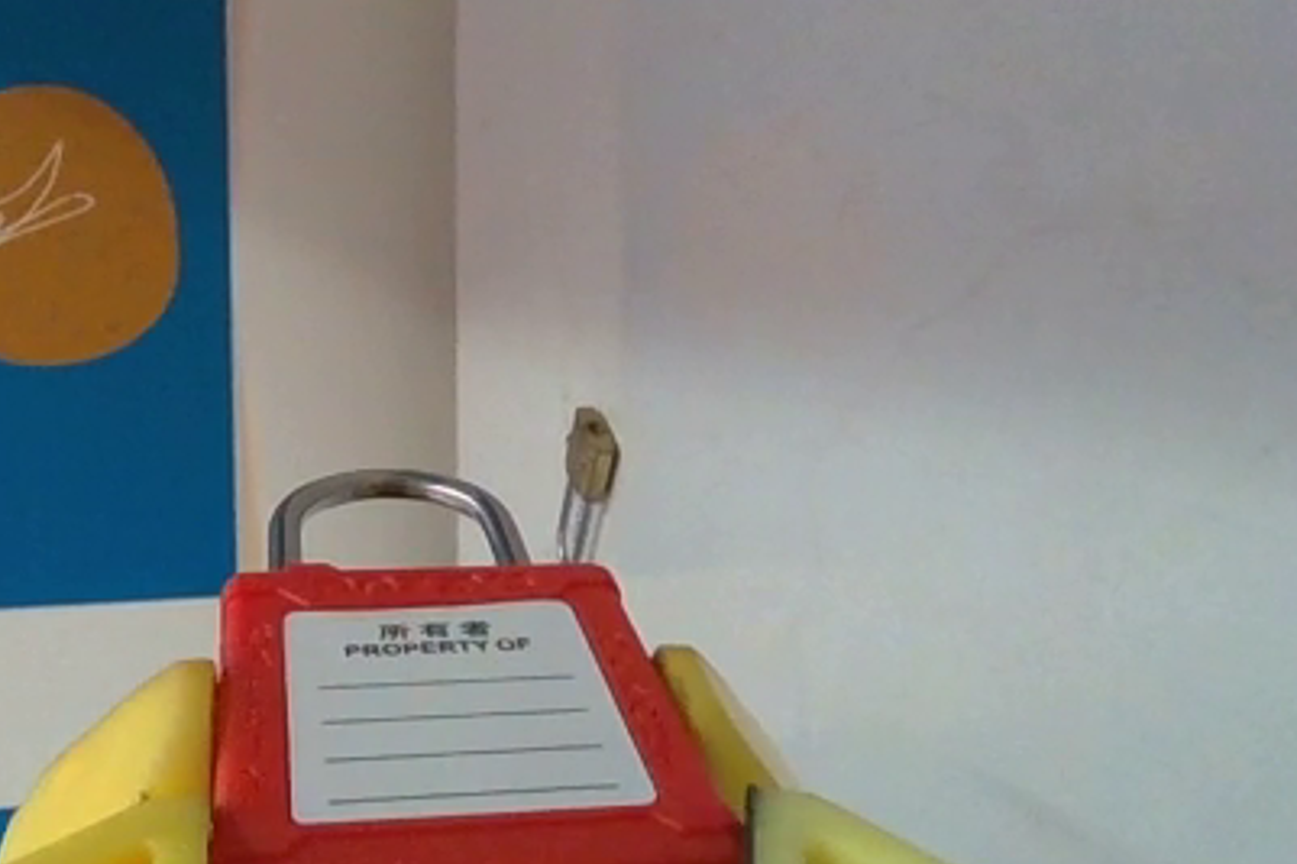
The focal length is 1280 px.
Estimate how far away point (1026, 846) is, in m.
0.27
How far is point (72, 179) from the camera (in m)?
0.73
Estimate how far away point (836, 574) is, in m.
0.34
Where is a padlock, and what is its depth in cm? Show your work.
Position in the image: (454, 749)
Edges: (215, 789), (713, 789)
Span in pixels = 713 − 215 = 498 px
Real span ≈ 3.5 cm
Distance = focal length × real span / span in pixels = 1280 × 3.5 / 498 = 9.0 cm
